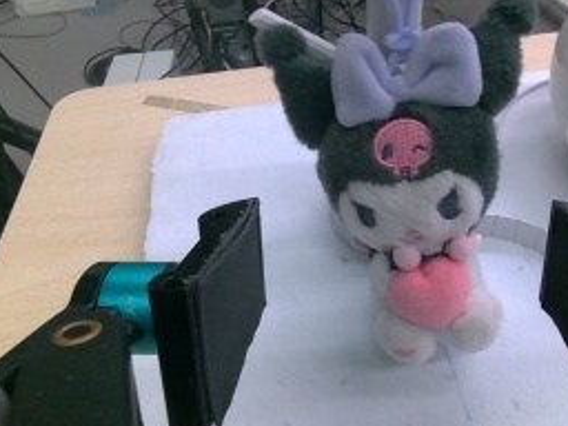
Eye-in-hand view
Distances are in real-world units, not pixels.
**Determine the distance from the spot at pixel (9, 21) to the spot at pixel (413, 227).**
Around 90.4 inches.

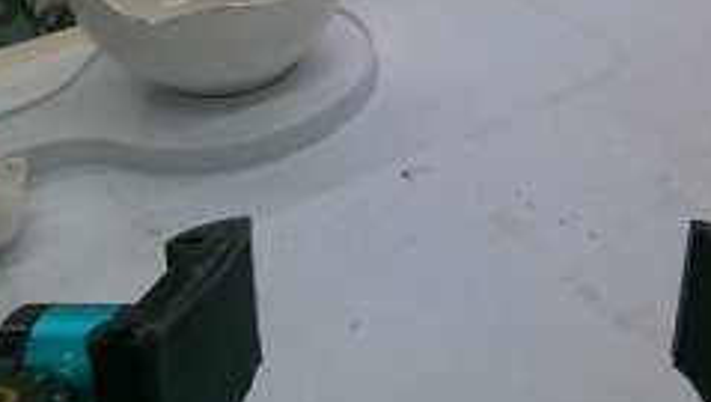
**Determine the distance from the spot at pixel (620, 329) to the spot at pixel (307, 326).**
Around 4.4 inches.

